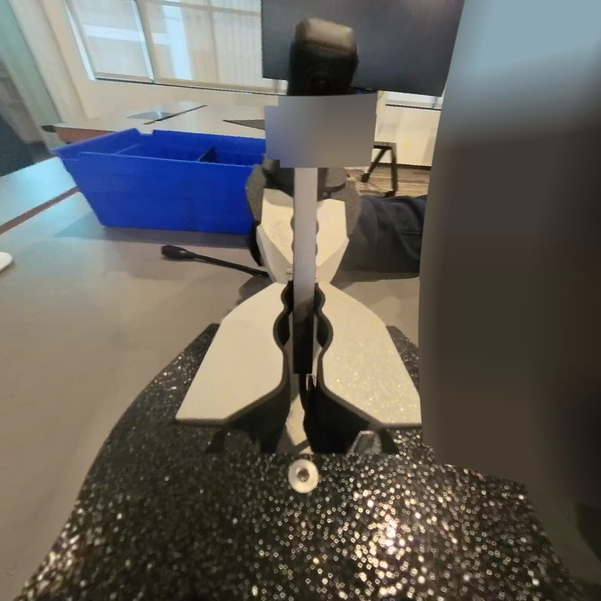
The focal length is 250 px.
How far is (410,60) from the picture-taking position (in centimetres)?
217.5

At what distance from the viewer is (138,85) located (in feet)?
10.289

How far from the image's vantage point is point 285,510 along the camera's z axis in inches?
1.78

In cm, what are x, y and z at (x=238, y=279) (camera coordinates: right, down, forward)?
(-7.6, -2.6, 31.0)

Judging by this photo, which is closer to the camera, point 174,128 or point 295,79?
point 295,79

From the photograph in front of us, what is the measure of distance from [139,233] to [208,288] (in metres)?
0.180

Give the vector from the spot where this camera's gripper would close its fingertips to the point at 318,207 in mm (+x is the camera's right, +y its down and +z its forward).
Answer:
(13, -63, 50)

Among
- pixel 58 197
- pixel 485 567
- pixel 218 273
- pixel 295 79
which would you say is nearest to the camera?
pixel 485 567

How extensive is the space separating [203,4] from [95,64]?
149.0 centimetres

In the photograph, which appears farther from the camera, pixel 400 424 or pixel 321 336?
pixel 321 336

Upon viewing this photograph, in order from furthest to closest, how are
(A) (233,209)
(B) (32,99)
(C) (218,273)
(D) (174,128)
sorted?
(B) (32,99) > (D) (174,128) > (A) (233,209) > (C) (218,273)

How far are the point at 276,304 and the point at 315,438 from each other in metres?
0.119

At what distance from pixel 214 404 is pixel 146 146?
60.1cm

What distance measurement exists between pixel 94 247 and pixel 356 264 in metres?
0.355

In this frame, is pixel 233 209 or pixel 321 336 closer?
pixel 321 336

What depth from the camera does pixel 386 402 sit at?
0.068 m

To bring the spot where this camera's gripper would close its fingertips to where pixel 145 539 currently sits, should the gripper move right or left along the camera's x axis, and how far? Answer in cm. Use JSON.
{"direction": "left", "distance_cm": 2.6}

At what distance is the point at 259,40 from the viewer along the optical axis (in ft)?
9.960

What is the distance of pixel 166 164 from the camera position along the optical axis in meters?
0.328

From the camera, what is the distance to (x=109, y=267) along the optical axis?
30.8 centimetres

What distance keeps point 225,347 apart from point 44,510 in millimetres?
160

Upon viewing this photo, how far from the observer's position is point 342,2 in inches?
75.95

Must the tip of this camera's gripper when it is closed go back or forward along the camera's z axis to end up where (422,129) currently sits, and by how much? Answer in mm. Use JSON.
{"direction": "forward", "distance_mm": 3486}

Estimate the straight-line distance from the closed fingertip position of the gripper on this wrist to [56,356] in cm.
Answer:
22.1

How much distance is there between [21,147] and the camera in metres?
0.962

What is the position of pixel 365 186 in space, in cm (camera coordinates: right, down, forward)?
(81.1, -141.8, 313.3)

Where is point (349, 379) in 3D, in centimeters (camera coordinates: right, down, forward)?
(1.5, 2.3, 7.4)
